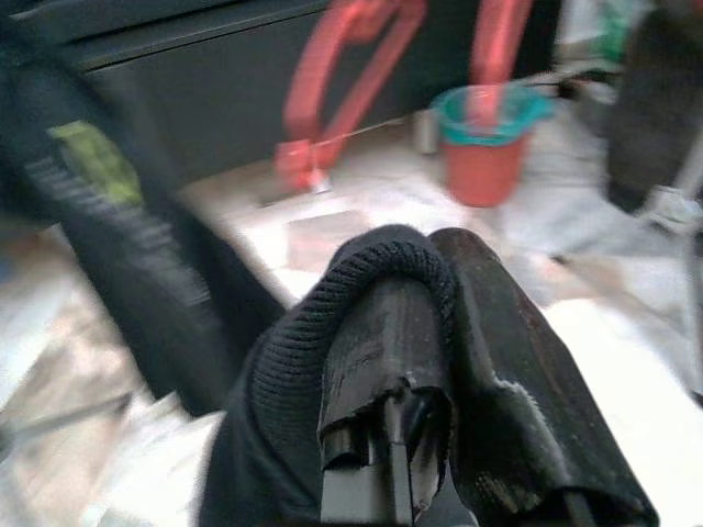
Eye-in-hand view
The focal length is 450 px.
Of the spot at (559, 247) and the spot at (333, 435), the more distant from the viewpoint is the spot at (559, 247).
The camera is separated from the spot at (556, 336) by 2.6 inches.
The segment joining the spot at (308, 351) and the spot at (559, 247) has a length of 46.4 inches.
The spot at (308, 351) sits 3.1 inches from the camera.
